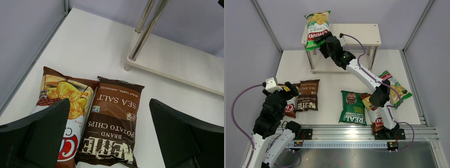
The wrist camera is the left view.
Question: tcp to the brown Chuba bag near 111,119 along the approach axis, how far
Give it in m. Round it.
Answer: 0.09 m or so.

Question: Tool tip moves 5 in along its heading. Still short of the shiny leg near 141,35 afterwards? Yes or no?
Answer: yes

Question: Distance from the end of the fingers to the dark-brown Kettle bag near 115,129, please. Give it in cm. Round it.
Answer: Something like 24 cm.

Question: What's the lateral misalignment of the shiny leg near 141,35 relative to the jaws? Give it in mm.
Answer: About 87 mm right, I think.

